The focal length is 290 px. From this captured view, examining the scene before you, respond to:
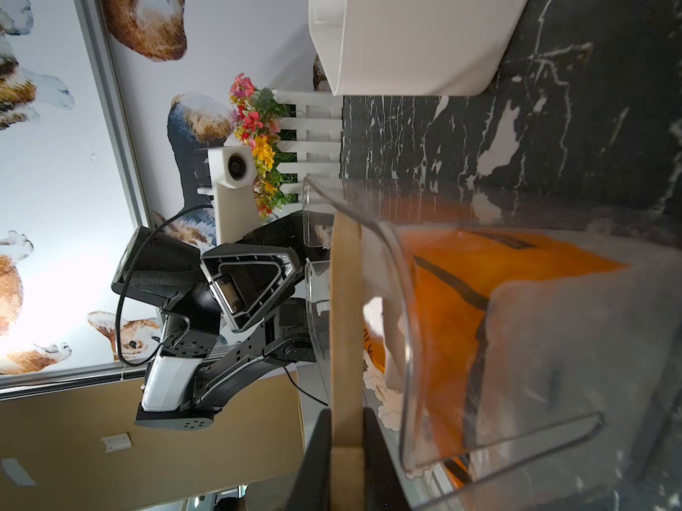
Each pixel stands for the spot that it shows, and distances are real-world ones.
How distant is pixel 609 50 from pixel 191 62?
2.150 feet

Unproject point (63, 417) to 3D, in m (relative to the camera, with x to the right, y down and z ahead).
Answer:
(-0.878, 0.479, 0.921)

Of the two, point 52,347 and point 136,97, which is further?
point 52,347

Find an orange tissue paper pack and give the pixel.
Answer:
(503, 288)

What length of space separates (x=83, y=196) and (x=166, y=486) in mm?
1098

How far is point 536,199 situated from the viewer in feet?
0.458

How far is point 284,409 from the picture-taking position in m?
1.092

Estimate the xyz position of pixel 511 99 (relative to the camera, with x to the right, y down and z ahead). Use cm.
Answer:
(9.5, -8.1, 15.8)

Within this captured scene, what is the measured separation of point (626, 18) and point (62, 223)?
860mm

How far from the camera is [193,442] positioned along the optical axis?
3.491 ft

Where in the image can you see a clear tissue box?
[411,319]

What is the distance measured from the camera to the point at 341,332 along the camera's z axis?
0.075 meters

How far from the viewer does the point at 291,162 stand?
0.548 meters

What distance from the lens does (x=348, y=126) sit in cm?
49.9

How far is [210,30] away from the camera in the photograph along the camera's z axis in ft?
1.801

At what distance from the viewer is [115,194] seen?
24.17 inches

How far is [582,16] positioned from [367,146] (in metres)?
0.291

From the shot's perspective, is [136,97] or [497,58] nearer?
[497,58]

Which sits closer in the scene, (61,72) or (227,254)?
(227,254)
